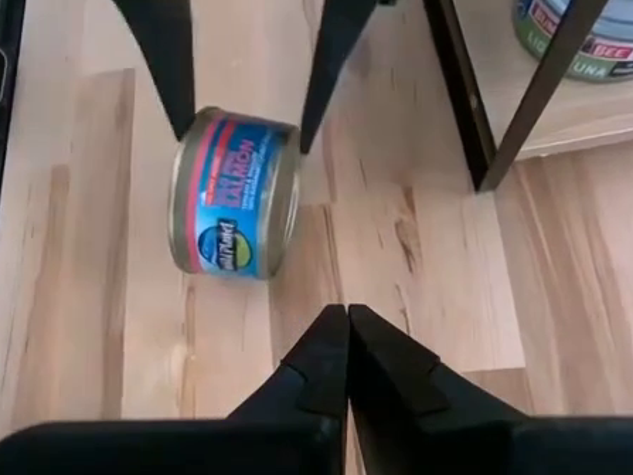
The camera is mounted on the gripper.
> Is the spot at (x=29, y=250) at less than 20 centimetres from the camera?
No
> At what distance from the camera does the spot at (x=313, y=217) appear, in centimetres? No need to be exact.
27 centimetres or so.
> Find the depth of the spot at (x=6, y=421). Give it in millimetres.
The depth is 257 millimetres.
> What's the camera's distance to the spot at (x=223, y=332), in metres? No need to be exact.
Roughly 0.26 metres from the viewpoint.
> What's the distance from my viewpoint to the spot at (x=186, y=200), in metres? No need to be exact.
Estimated at 0.19 metres.
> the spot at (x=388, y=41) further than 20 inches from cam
No
